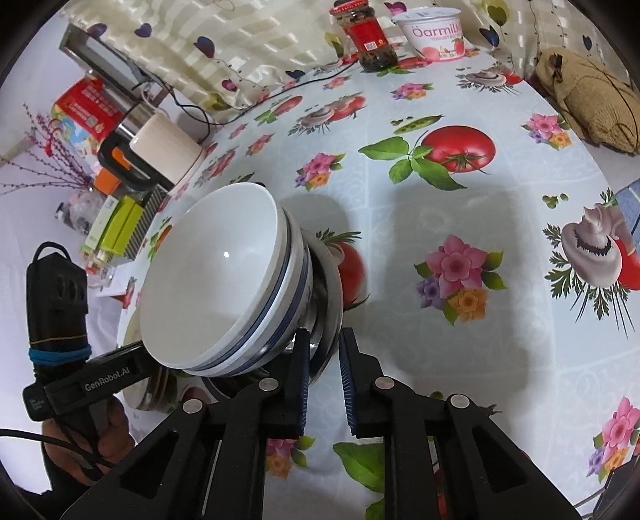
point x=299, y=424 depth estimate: 6.4 cm
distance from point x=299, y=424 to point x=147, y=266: 48.6 cm
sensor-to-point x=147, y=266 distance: 40.7 cm
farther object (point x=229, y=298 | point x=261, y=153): point x=261, y=153
